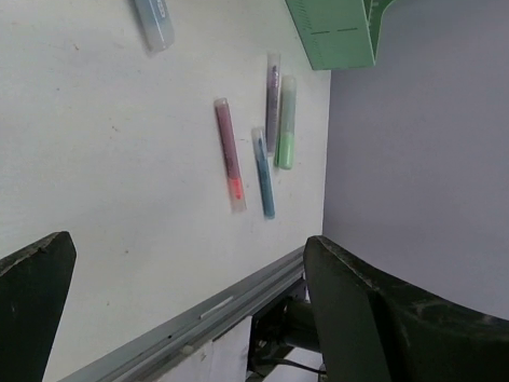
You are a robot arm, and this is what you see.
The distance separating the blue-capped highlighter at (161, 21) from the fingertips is 20 cm.
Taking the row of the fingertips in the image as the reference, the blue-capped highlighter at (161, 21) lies above it.
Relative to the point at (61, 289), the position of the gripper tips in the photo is higher.
